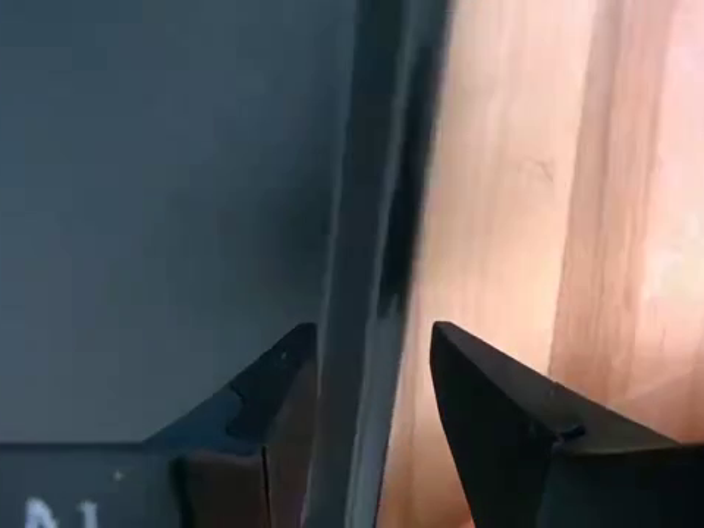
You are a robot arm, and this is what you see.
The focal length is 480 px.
Question: Tell me which of the surface at (335, 437) and the surface at (213, 411) sits nearer to the lens. Use a full sentence.
Answer: Of the surface at (335, 437) and the surface at (213, 411), the one in front from the camera's view is the surface at (213, 411).

Question: How far back from the lens is the surface at (276, 35)? Use a full sentence.
Answer: The surface at (276, 35) is at a depth of 4.9 inches.

Question: Depth estimate for the surface at (656, 282), please. Use a full sentence.
Answer: The surface at (656, 282) is at a depth of 5.8 inches.

Question: Estimate depth: the surface at (536, 283). Use a full sentence.
Answer: From where the picture was taken, the surface at (536, 283) is about 5.8 inches away.

